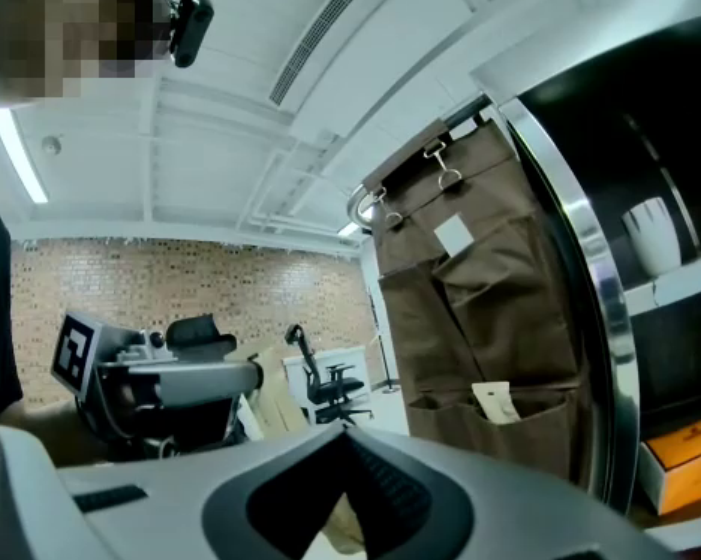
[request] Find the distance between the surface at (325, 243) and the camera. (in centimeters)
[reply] The surface at (325, 243) sits about 400 cm away.
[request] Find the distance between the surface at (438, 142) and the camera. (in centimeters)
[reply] The surface at (438, 142) sits about 28 cm away.
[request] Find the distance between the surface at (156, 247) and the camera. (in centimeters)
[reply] The surface at (156, 247) sits about 250 cm away.
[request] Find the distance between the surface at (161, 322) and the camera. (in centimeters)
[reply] The surface at (161, 322) sits about 224 cm away.
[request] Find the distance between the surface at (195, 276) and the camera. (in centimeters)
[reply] The surface at (195, 276) sits about 269 cm away.
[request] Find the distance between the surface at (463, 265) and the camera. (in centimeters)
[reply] The surface at (463, 265) sits about 22 cm away.
